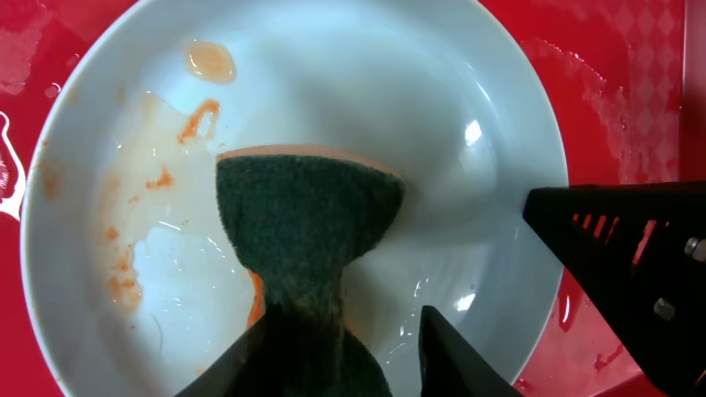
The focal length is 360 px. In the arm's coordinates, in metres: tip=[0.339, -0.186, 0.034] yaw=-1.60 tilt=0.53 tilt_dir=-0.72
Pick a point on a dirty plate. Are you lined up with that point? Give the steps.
Dirty plate: at (463, 100)
Where the gripper would land: (311, 282)
Offset right in the image ≈ 0.064 m
Offset up in the image ≈ 0.072 m
Image right, in the arm's axes = (cos(yaw), sin(yaw)) = (cos(-1.60), sin(-1.60)) = (-0.029, -1.000)
Image up, in the arm's axes = (-sin(yaw), cos(yaw)) = (1.000, -0.029)
Move = offset right × image right + offset up × image up = 0.064 × (-0.029, -1.000) + 0.072 × (1.000, -0.029) = (0.070, -0.066) m
Target = tip + move = (0.339, -0.186) + (0.070, -0.066) = (0.409, -0.252) m
Length of the move = √(0.070² + (-0.066)²) = 0.096 m
Lined up (within 0.02 m)? 0.096 ≥ 0.02, so no
